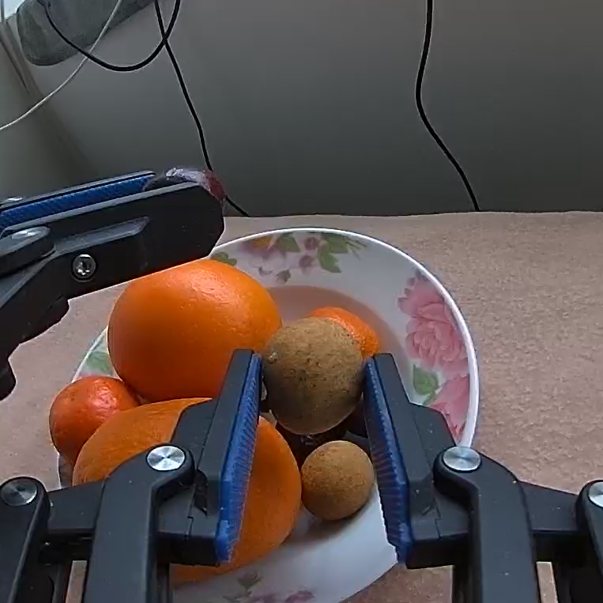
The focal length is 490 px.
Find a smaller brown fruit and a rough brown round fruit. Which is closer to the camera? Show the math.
Smaller brown fruit: at (337, 480), depth ≈ 14.3 cm
Rough brown round fruit: at (312, 373), depth ≈ 11.1 cm
Depths: 11.1 < 14.3
Closer: rough brown round fruit
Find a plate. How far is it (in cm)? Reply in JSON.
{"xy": [435, 314], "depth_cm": 18.0}
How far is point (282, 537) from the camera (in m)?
0.124
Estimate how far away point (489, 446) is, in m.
0.161
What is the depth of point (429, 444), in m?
0.084
